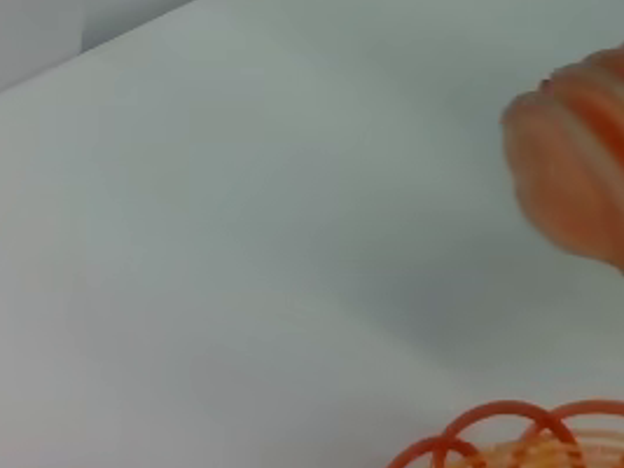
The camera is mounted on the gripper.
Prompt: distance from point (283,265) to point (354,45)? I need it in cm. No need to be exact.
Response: about 17 cm

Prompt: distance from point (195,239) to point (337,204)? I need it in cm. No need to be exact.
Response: about 6 cm

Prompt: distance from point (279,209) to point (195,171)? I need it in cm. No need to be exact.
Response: about 4 cm

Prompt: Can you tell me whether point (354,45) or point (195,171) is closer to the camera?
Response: point (195,171)

